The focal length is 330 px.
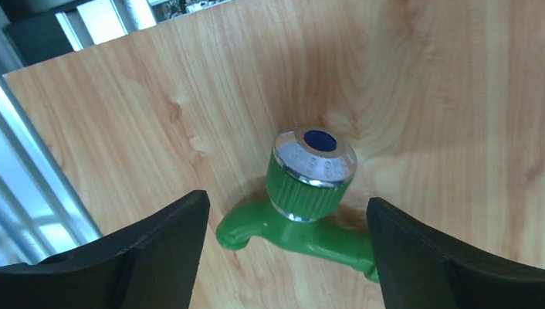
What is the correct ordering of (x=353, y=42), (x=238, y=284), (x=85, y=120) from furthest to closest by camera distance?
1. (x=238, y=284)
2. (x=85, y=120)
3. (x=353, y=42)

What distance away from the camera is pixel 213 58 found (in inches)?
6.36

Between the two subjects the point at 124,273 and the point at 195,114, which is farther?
the point at 195,114

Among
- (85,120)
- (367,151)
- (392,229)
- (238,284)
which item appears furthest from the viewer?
(238,284)

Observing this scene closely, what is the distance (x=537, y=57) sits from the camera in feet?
0.45

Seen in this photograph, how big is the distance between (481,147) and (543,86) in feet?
0.12

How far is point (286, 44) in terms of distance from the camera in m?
0.15

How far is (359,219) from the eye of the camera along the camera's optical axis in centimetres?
18.6

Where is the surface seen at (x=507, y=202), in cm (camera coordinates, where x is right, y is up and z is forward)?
(12.3, -2.5, 16.6)

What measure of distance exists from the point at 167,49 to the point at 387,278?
14.1 cm

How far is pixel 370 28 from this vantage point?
143 mm

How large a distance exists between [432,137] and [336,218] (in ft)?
0.22

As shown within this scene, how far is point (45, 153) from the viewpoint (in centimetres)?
20.4

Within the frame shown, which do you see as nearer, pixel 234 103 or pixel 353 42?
pixel 353 42

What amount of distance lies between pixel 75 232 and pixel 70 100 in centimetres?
9.5

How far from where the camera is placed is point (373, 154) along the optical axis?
0.551 ft

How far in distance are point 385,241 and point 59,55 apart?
0.636ft

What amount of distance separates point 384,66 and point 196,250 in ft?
0.38

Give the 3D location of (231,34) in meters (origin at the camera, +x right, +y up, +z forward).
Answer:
(-0.018, 0.055, 0.155)

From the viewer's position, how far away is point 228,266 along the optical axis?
219 millimetres

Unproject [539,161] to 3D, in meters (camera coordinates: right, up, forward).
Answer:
(0.129, -0.003, 0.154)

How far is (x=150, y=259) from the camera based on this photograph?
0.311ft

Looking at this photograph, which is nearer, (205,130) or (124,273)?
(124,273)
